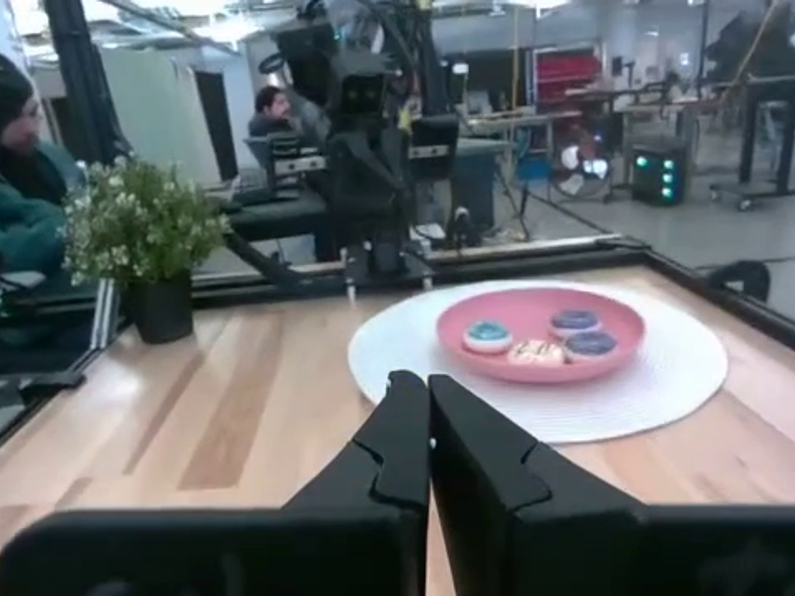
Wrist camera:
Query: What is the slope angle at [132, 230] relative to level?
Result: 82°
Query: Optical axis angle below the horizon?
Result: 20°
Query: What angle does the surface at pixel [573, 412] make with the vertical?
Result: 89°
